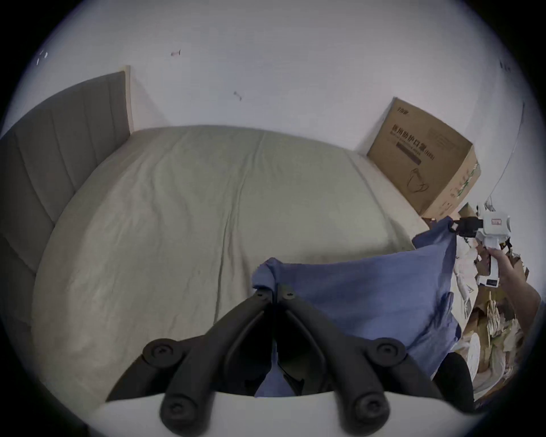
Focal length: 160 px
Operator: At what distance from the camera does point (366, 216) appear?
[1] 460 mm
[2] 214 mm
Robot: 1
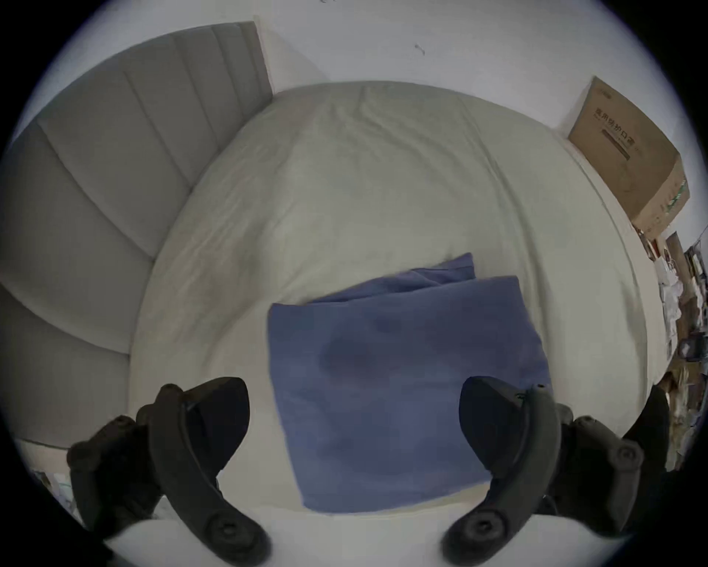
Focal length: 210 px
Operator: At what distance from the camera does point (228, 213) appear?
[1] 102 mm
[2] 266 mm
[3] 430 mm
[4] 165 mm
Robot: 2
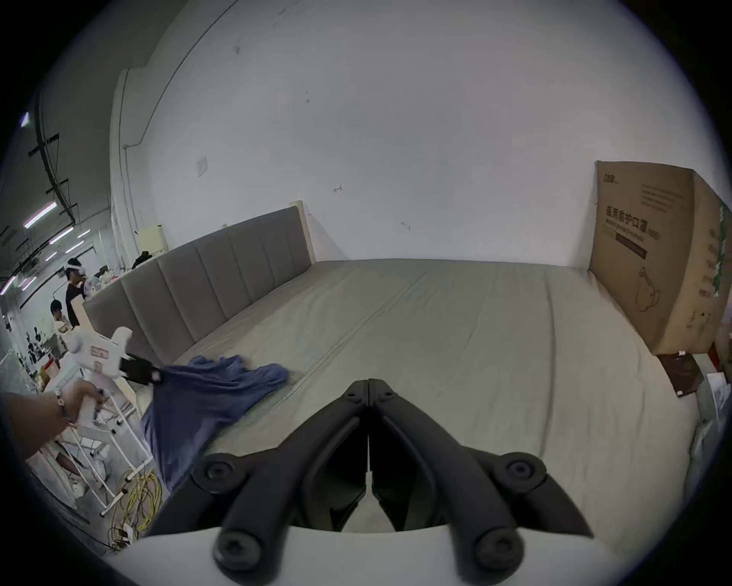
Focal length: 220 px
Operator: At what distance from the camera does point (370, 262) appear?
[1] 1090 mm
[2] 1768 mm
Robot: 1
